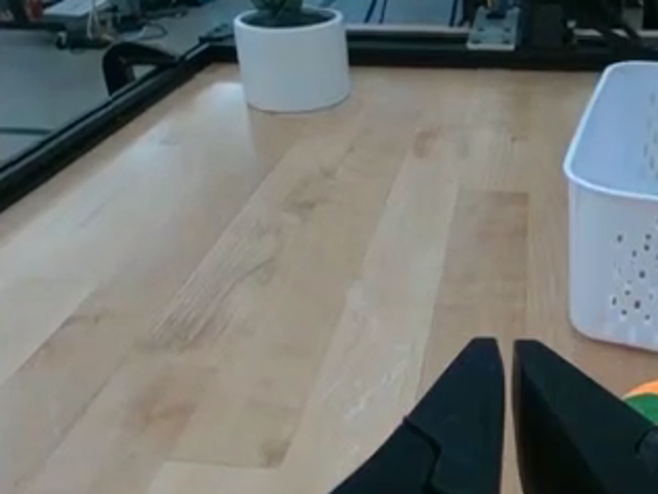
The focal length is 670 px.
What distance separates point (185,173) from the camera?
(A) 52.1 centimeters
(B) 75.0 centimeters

A

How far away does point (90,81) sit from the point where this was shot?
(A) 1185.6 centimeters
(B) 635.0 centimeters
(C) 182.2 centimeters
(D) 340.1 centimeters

D

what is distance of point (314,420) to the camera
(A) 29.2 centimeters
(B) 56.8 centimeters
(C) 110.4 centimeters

A

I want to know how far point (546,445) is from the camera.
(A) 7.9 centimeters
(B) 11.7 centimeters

A

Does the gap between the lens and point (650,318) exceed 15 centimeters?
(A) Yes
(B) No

A

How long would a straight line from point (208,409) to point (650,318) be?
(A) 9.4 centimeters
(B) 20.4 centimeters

B

